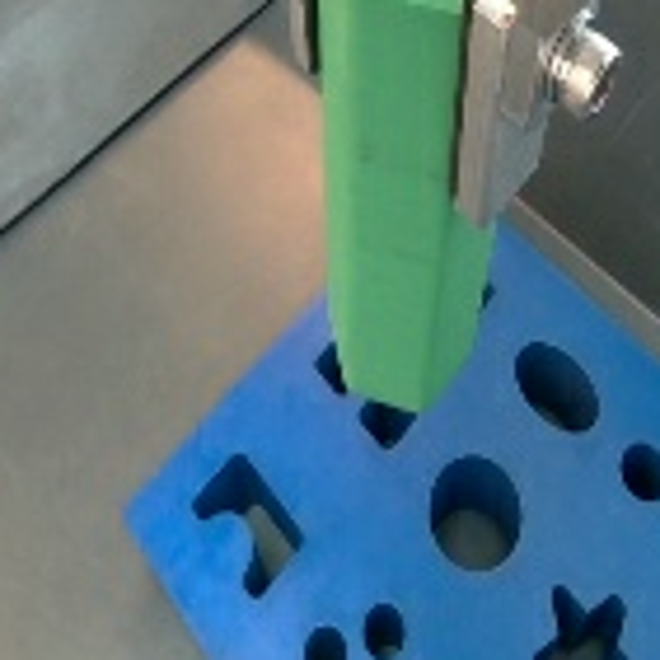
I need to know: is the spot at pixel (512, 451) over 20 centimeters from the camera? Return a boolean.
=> True
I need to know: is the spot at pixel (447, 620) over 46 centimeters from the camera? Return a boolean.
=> False
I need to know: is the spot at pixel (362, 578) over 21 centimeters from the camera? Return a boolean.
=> True
